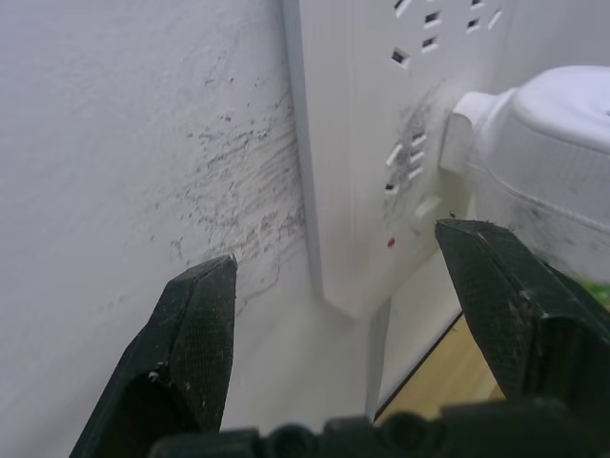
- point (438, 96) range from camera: 0.13 metres
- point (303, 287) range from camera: 0.16 metres
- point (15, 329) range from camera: 0.09 metres
